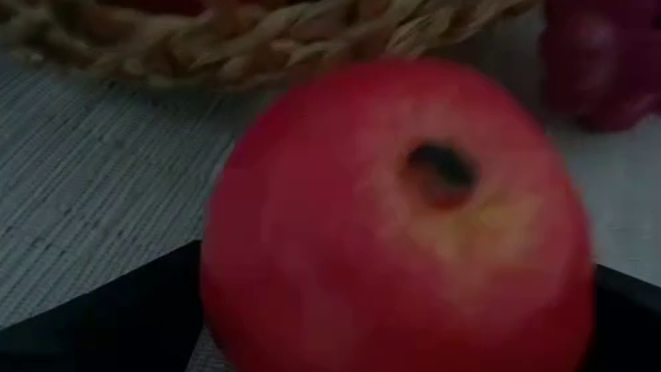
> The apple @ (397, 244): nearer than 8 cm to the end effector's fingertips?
yes
